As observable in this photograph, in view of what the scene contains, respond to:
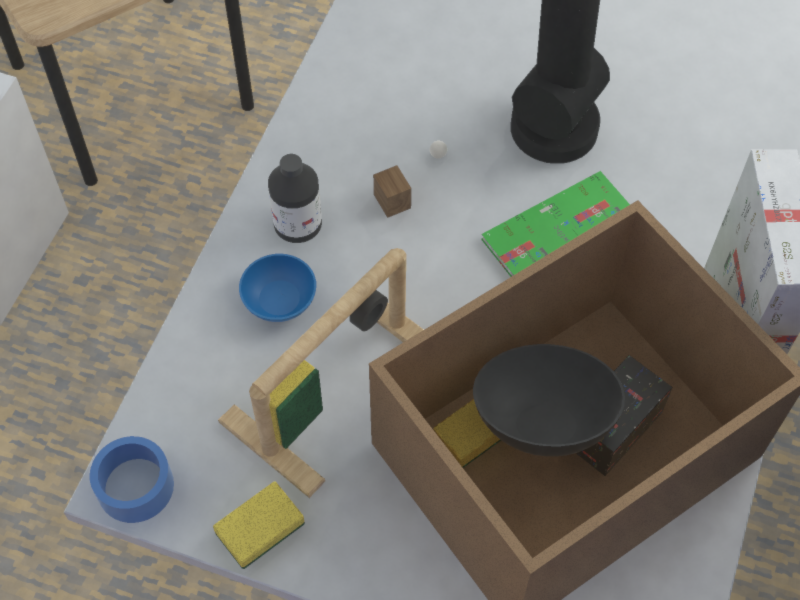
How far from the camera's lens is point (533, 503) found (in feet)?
5.18

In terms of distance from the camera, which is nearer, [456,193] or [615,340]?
[615,340]

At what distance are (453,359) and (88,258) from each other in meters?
1.26

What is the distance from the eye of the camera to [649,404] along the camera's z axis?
5.142 ft

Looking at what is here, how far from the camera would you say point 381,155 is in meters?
1.86

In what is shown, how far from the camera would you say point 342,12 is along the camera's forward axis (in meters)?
2.00

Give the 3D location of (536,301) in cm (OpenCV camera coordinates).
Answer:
(17.0, 0.2, 156.7)

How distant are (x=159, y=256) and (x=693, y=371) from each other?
1306 mm

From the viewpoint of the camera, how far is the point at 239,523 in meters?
1.54

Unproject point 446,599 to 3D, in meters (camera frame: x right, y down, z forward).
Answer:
(0.056, 0.361, 1.519)

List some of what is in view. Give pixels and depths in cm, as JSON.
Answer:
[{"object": "bowl", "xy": [548, 399], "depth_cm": 157.6}]

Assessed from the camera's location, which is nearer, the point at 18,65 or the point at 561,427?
the point at 561,427

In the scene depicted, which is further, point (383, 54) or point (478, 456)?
point (383, 54)

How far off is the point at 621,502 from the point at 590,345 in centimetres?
37.9

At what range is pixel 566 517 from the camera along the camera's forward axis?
5.151ft

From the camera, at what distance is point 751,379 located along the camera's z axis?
4.968ft

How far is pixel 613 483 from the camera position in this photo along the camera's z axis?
1.59 meters

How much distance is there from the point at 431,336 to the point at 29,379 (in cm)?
124.5
